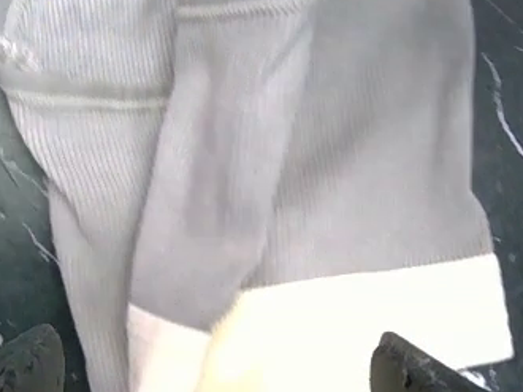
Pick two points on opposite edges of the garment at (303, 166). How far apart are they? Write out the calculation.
True size ~ 14.0 cm
Endpoints: (50, 197), (470, 146)
Size in the image = sqrt((470 - 50)**2 + (197 - 146)**2) = 423 px
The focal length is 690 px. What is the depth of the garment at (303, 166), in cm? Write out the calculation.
Depth = focal length * true size / size in the image = 690 * 14.0 / 423 = 22.8 cm
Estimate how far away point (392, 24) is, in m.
0.224
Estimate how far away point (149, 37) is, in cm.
20.8
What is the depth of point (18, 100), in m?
0.197
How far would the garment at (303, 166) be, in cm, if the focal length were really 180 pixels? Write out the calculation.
Depth = focal length * true size / size in the image = 180 * 14.0 / 423 = 6.0 cm
